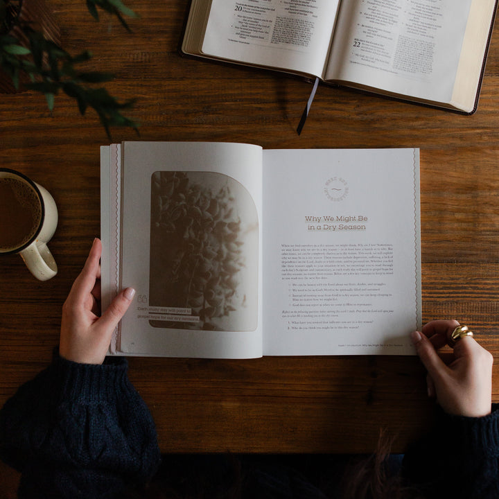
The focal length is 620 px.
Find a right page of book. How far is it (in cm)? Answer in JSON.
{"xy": [341, 251], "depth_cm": 69.6}
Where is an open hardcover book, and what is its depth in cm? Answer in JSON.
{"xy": [262, 249], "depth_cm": 69.7}
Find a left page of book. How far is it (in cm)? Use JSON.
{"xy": [191, 249], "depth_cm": 68.0}
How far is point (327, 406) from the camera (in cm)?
69.3
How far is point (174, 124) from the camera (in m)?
0.704
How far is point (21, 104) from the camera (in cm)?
70.3
